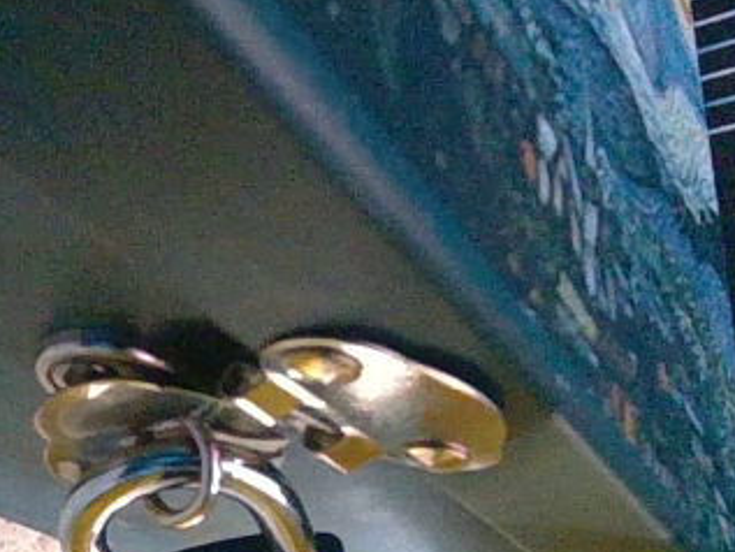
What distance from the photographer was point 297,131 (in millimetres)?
45

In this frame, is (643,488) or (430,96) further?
(643,488)

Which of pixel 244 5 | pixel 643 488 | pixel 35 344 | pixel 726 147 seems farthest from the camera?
pixel 726 147

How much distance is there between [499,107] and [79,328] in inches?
1.35

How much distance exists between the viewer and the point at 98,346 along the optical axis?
6.2 cm

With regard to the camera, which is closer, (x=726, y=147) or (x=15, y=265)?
(x=15, y=265)

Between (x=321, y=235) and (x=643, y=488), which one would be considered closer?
(x=321, y=235)

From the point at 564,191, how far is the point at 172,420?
3.8 cm

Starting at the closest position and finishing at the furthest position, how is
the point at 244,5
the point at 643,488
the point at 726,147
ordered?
1. the point at 244,5
2. the point at 643,488
3. the point at 726,147

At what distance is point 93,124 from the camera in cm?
4.3

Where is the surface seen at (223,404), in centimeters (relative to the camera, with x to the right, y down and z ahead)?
(-1.1, 1.0, 6.7)

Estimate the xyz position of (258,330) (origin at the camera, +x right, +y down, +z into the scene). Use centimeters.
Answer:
(-0.7, 0.4, 6.0)

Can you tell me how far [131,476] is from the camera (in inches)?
2.69

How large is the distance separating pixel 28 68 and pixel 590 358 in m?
0.053

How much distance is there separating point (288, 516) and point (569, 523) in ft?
0.104

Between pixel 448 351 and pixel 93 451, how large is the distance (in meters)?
0.031

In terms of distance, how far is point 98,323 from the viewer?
0.204 feet

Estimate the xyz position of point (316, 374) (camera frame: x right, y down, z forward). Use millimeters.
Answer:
(-4, 7, 63)

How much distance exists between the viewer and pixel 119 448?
0.071 m

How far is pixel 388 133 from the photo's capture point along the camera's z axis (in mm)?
51

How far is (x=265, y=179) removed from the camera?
0.155ft

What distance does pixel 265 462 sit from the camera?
0.242ft
